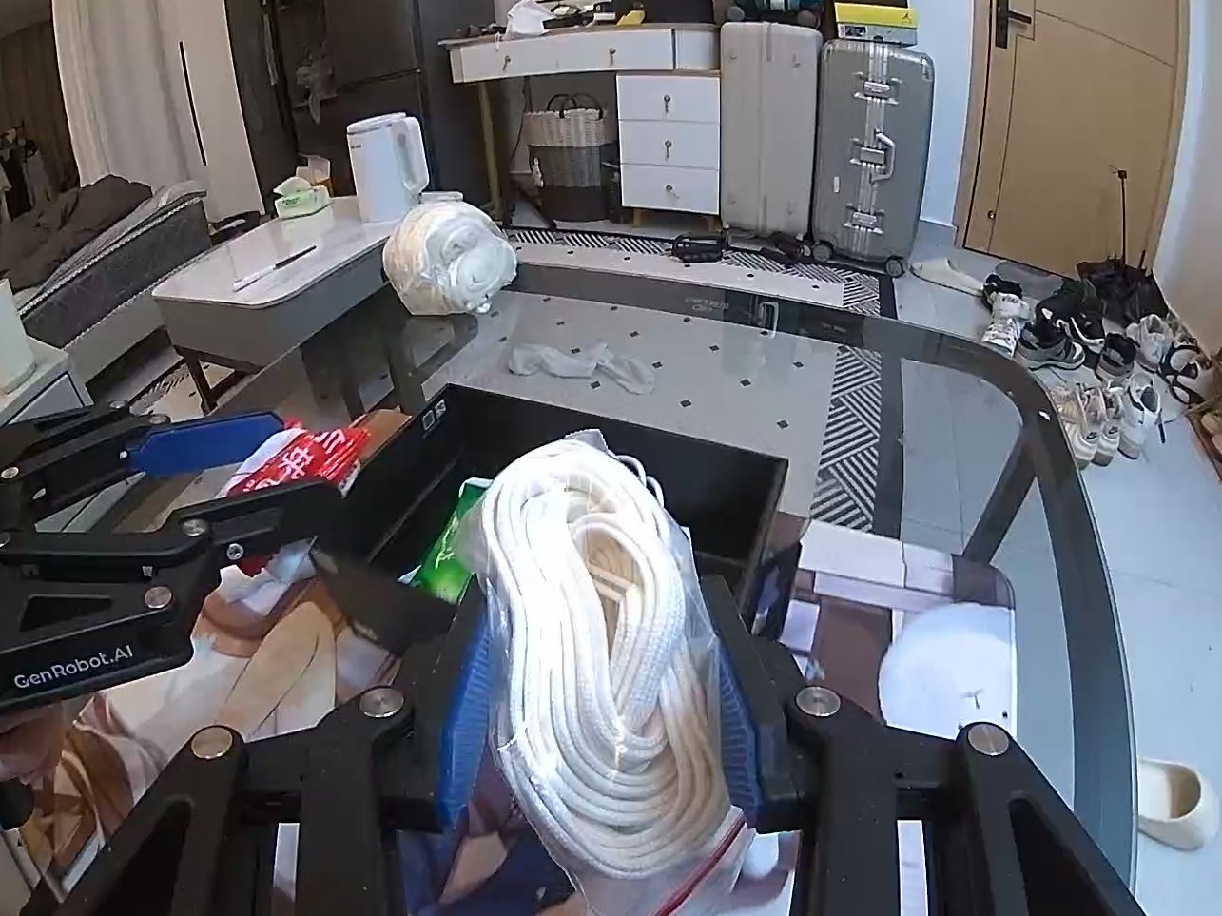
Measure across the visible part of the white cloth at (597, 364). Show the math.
Real span ≈ 12.2 cm
Edge pixels: (512, 351), (655, 374)
Span in the image = √((655 − 512)² + (374 − 351)²) = 145 px
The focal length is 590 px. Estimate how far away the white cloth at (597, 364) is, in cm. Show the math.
Distance = focal length × real span / span in the image = 590 × 12.2 / 145 = 49.6 cm
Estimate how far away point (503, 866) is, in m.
0.18
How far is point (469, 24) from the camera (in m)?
1.86
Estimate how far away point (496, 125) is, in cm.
207.4
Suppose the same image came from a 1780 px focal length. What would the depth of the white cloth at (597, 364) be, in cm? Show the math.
Distance = focal length × real span / span in the image = 1780 × 12.2 / 145 = 149.8 cm
